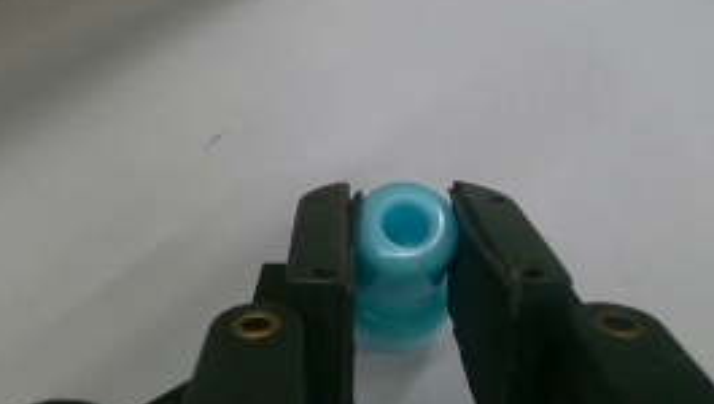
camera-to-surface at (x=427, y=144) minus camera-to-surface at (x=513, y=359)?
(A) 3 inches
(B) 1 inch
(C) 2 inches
A
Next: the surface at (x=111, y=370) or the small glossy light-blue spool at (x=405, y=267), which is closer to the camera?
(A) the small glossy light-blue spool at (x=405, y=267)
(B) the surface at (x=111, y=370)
A
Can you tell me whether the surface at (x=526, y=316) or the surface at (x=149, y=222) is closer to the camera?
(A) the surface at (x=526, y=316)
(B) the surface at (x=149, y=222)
A
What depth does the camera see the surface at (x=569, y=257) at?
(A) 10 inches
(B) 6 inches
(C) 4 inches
B
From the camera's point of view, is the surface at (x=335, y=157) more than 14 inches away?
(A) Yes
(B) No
B
